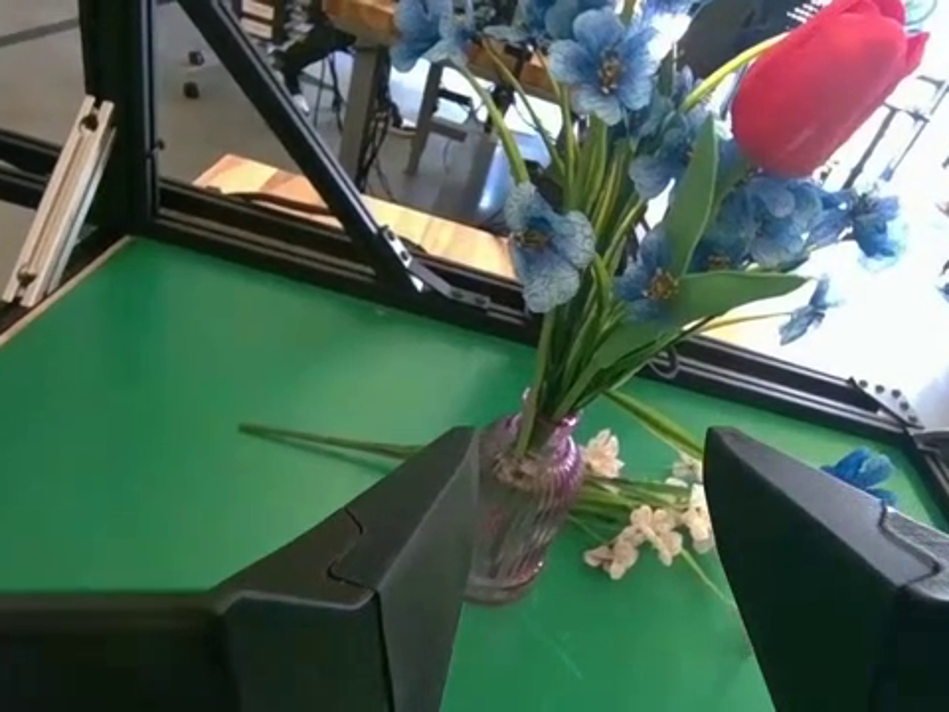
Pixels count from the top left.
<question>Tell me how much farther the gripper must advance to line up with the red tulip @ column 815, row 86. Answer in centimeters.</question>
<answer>6.4cm.</answer>
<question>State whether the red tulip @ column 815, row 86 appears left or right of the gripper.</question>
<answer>Right.</answer>
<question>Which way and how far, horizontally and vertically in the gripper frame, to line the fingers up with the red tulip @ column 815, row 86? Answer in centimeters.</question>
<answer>Right by 5.2cm, up by 6.1cm.</answer>
